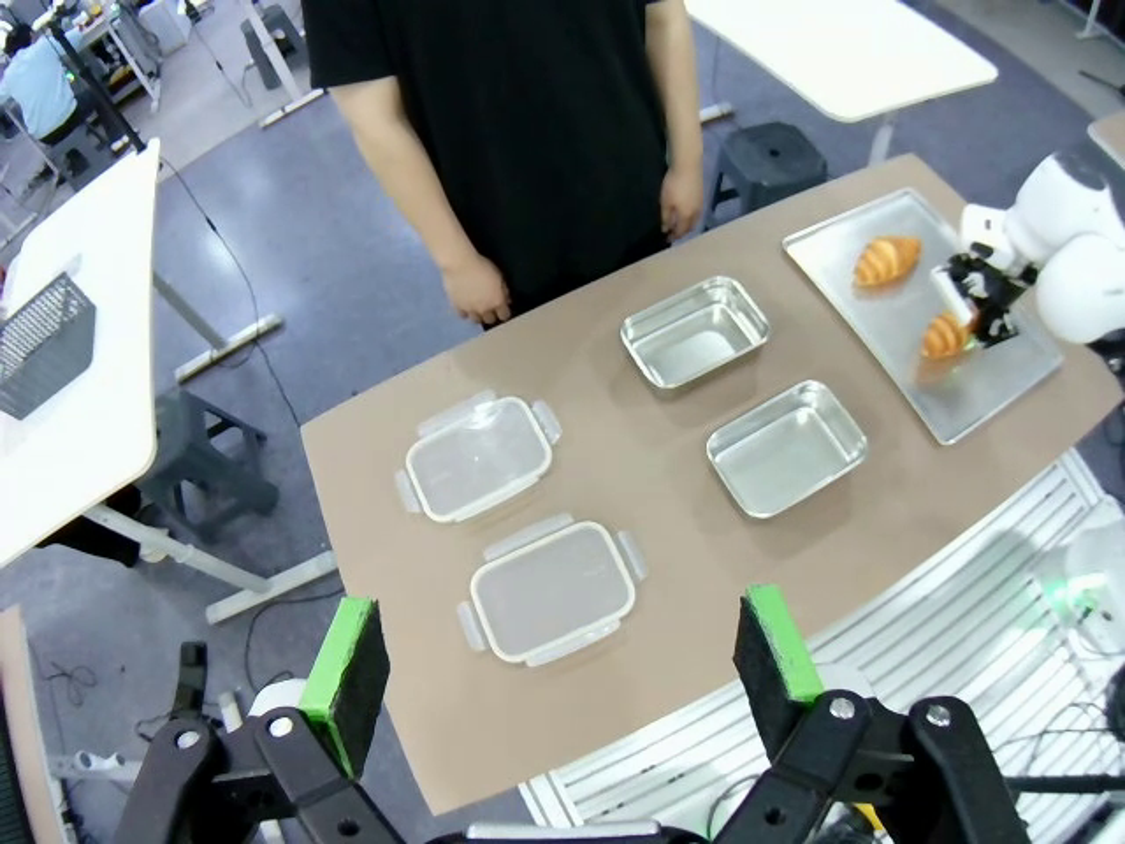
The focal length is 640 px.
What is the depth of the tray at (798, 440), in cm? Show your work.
Physical size ≈ 13.0 cm
Edges: (761, 405), (813, 491)
Size in pixels = √((813 - 761)² + (491 - 405)²) = 100 px
Depth = focal length × physical size / size in pixels = 640 × 13.0 / 100 = 83.2 cm
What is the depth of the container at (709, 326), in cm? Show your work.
Physical size ≈ 18.7 cm
Edges: (637, 362), (755, 303)
Size in pixels = √((755 - 637)² + (362 - 303)²) = 132 px
Depth = focal length × physical size / size in pixels = 640 × 18.7 / 132 = 90.7 cm
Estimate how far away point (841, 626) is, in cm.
82.1
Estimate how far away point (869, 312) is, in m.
0.870
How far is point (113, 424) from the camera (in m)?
1.021
